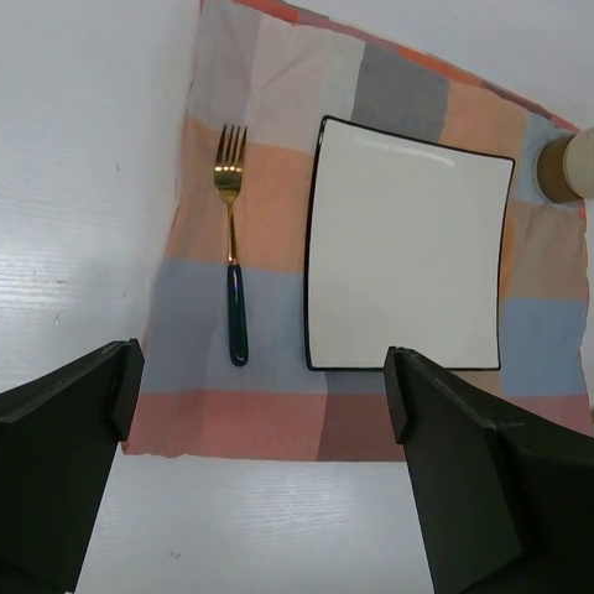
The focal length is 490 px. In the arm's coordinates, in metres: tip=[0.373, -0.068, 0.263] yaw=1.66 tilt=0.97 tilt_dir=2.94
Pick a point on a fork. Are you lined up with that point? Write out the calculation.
Fork: at (228, 166)
Where the gripper would land if lowered vertically: (154, 332)
Offset right in the image ≈ 0.050 m
Offset up in the image ≈ 0.126 m
Image right, in the arm's axes = (cos(yaw), sin(yaw)) = (cos(1.66), sin(1.66)) = (-0.089, 0.996)
Image up, in the arm's axes = (-sin(yaw), cos(yaw)) = (-0.996, -0.089)
Move = offset right × image right + offset up × image up = 0.050 × (-0.089, 0.996) + 0.126 × (-0.996, -0.089) = (-0.130, 0.039) m
Goal = tip + move = (0.373, -0.068) + (-0.130, 0.039) = (0.243, -0.029) m
Distance to move = √((-0.130)² + 0.039²) = 0.136 m
Lined up (within 0.02 m)? 0.136 ≥ 0.02, so no
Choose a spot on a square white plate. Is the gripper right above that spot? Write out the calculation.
Square white plate: at (407, 213)
Where the gripper would land if lowered vertically: (154, 332)
Offset right in the image ≈ 0.224 m
Offset up in the image ≈ 0.107 m
Image right, in the arm's axes = (cos(yaw), sin(yaw)) = (cos(1.66), sin(1.66)) = (-0.089, 0.996)
Image up, in the arm's axes = (-sin(yaw), cos(yaw)) = (-0.996, -0.089)
Move = offset right × image right + offset up × image up = 0.224 × (-0.089, 0.996) + 0.107 × (-0.996, -0.089) = (-0.127, 0.214) m
Goal = tip + move = (0.373, -0.068) + (-0.127, 0.214) = (0.246, 0.146) m
Distance to move = √((-0.127)² + 0.214²) = 0.249 m
Lined up (within 0.02 m)? 0.249 ≥ 0.02, so no
